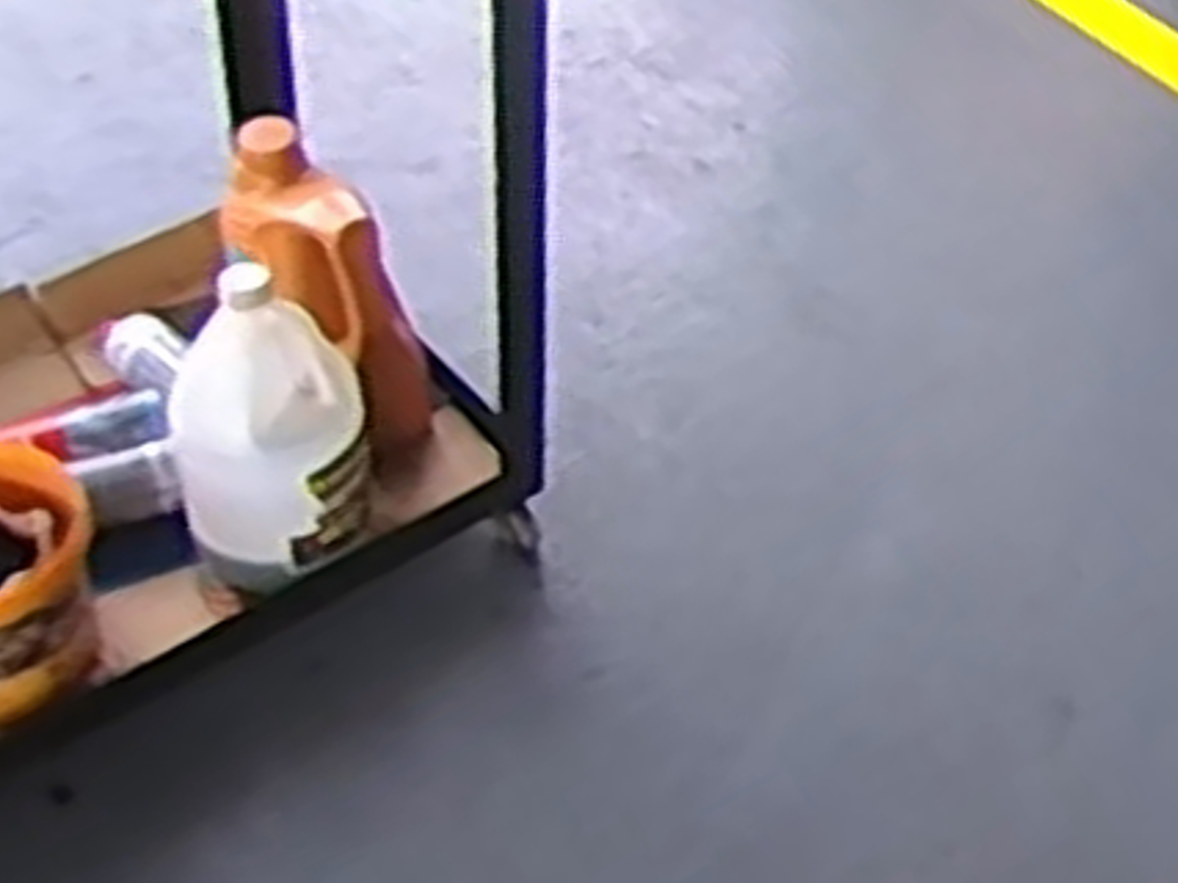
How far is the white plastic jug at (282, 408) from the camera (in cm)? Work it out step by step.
Opposite edges: (226, 267), (305, 573)
Real size ≈ 25.2 cm
Apparent size = √((305 − 226)² + (573 − 267)²) = 316 px
Focal length ≈ 1900 px
Depth = focal length × real size / apparent size = 1900 × 25.2 / 316 = 151.5 cm
